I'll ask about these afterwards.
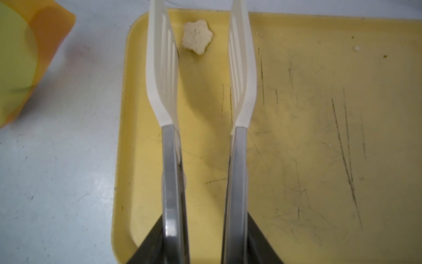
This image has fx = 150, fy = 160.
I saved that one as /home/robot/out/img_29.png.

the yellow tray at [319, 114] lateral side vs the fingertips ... right
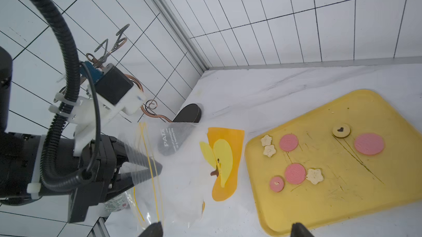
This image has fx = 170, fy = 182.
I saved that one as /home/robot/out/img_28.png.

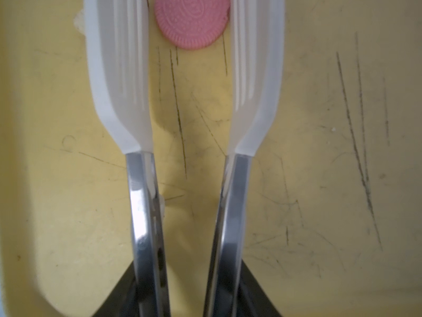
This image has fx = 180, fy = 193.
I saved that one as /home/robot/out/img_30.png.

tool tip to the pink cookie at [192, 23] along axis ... 6.0 cm
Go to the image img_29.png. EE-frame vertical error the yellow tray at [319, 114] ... 3.8 cm up
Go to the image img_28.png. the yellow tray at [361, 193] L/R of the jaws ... right
